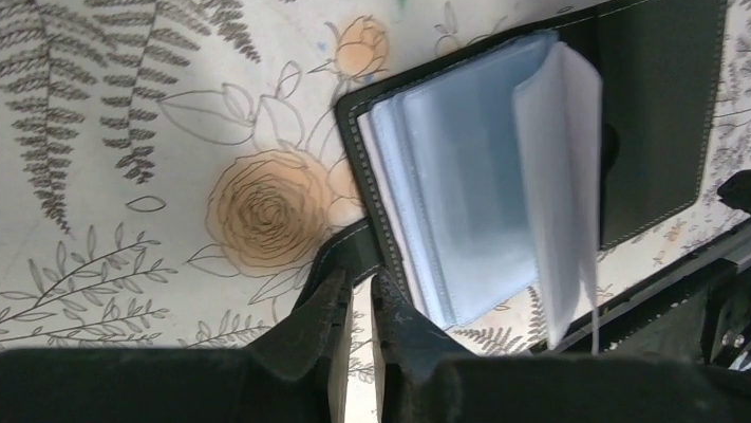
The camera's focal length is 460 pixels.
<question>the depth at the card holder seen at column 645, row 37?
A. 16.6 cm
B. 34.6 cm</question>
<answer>A</answer>
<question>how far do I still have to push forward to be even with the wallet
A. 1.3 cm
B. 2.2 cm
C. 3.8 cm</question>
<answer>C</answer>
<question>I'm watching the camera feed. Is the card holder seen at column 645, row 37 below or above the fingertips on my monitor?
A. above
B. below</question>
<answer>A</answer>
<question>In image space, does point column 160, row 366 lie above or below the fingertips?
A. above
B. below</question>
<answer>B</answer>
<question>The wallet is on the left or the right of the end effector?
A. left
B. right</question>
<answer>B</answer>
